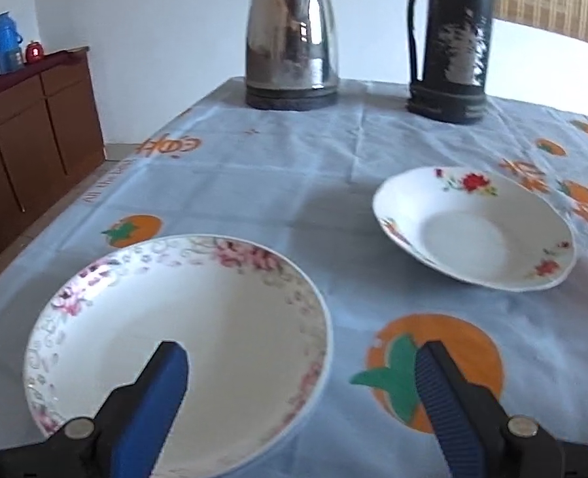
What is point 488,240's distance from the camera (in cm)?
32.5

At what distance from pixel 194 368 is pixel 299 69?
1.659 ft

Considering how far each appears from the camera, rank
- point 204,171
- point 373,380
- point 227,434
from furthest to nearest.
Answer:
point 204,171, point 373,380, point 227,434

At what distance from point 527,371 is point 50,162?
2349mm

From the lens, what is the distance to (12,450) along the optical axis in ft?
0.211

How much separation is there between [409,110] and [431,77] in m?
0.071

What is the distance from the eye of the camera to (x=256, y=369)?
22.0 centimetres

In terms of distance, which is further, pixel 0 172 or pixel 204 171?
pixel 0 172

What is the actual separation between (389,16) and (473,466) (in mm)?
1902

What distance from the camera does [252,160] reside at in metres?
0.459

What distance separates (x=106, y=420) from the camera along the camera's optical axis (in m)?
0.075

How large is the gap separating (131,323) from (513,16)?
6.473ft

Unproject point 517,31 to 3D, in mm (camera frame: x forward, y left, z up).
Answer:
(1465, -1034, 967)

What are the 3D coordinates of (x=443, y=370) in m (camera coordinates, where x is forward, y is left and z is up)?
(0.097, -0.040, -0.035)

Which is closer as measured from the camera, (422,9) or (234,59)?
(422,9)

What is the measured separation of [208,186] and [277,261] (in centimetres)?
19.1

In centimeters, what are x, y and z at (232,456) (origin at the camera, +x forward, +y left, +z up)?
(15.5, 2.7, -9.5)

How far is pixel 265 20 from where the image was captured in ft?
1.800

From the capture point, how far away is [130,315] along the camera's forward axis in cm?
24.9

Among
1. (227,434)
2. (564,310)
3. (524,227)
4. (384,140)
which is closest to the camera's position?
(227,434)

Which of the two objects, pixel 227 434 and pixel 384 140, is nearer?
pixel 227 434

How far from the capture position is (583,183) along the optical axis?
425 mm

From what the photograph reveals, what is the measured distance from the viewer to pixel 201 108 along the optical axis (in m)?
0.631
